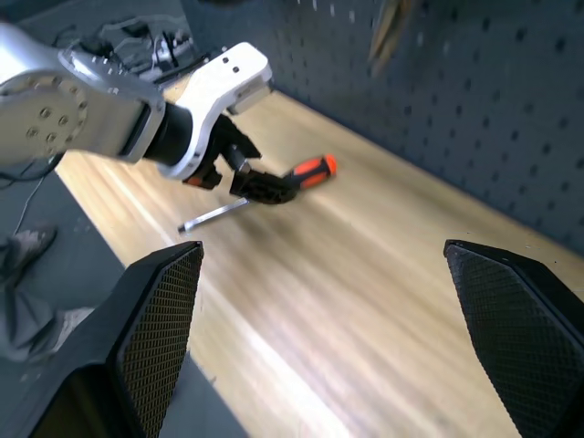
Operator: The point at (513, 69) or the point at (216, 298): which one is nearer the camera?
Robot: The point at (513, 69)
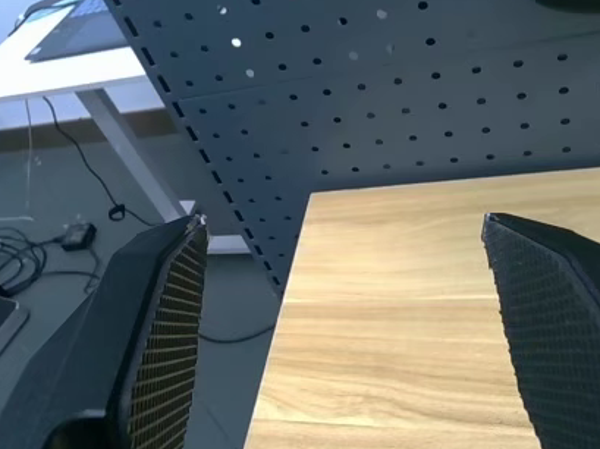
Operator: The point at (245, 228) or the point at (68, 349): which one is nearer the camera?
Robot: The point at (68, 349)
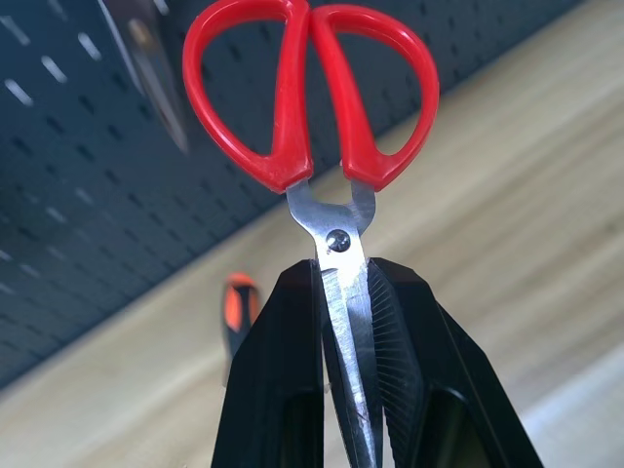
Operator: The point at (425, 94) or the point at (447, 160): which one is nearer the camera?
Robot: The point at (425, 94)
